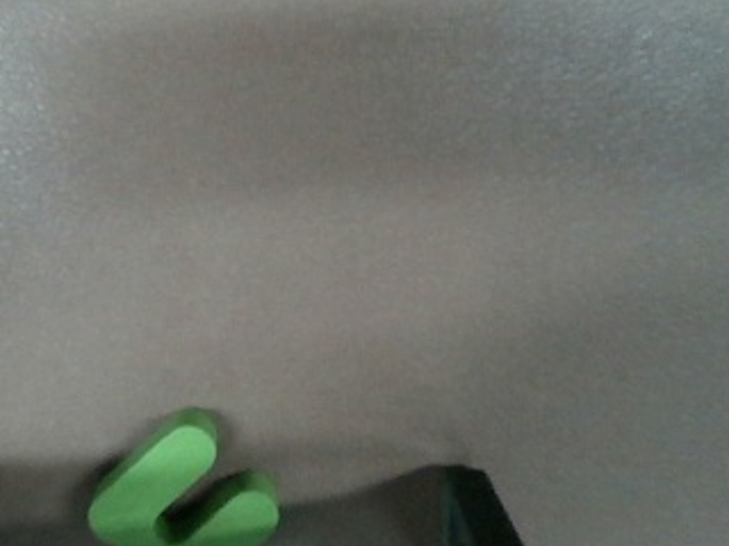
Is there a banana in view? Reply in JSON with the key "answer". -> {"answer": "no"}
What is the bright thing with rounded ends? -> Possibly a green toy letter
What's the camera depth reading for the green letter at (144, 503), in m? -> 0.141 meters.
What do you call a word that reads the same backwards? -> A palindrome
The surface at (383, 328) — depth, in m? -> 0.147 meters.
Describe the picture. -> A thick green piece with rounded ends and a dark, angular object sit at the bottom edge of a plain greyish surface.
